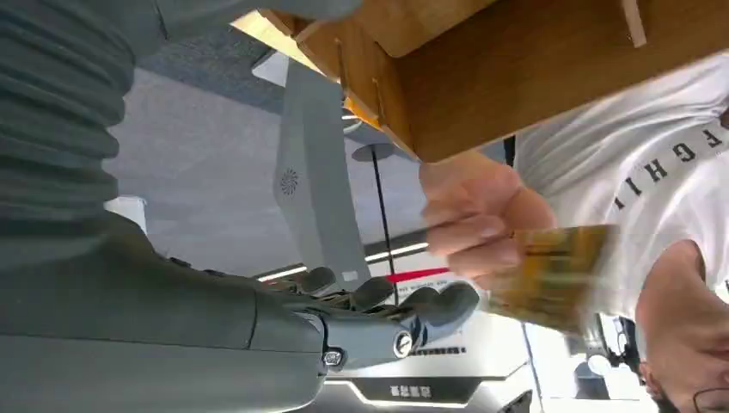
How far off is the spot at pixel (292, 90) from whoever took this picture?
a: 819 mm
b: 326 mm
c: 1298 mm
d: 516 mm
c
How far off is the spot at pixel (259, 159) from whoever took this picture?
a: 3550 mm
b: 2292 mm
b
How far off is the spot at pixel (695, 365) from whoever took this picture?
a: 475 mm
b: 239 mm
c: 61 mm
d: 120 mm
a
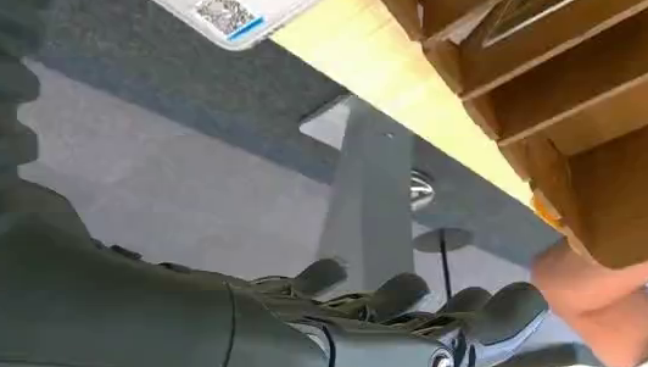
How far off is the spot at pixel (122, 67) from whoever took this picture?
a: 1415 mm
b: 6005 mm
c: 2915 mm
a
How far off is the spot at pixel (264, 248) from whoever took this picture?
a: 1386 mm
b: 2521 mm
b
How far off is the spot at pixel (234, 10) from whoever took this picture?
a: 697 mm
b: 406 mm
c: 237 mm
c
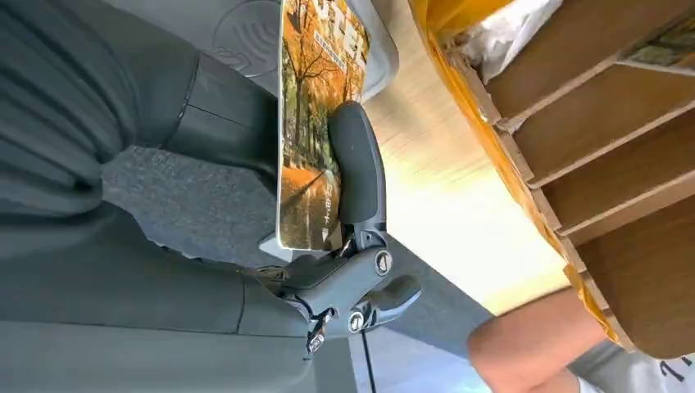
How far off is the spot at pixel (651, 247) from whoever took this picture?
a: 283 mm
b: 107 mm
c: 174 mm
c
How far off is the spot at pixel (153, 219) from whoever took this picture?
a: 1289 mm
b: 289 mm
c: 137 mm
d: 611 mm
a
How far off is the spot at pixel (479, 168) from whoever took this picture?
a: 250 mm
b: 87 mm
c: 124 mm
d: 176 mm
a
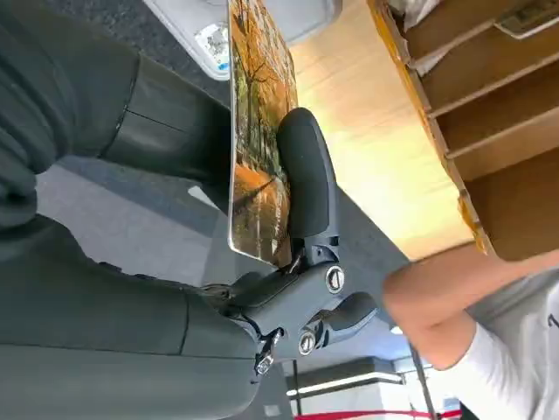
How far off is the spot at pixel (496, 106) from whoever took this picture?
a: 364 mm
b: 187 mm
b
How far off is the spot at pixel (58, 187) from whoever took this picture?
a: 2554 mm
b: 1492 mm
b
How far off is the spot at pixel (427, 172) from whoever took this picture?
a: 368 mm
b: 734 mm
a
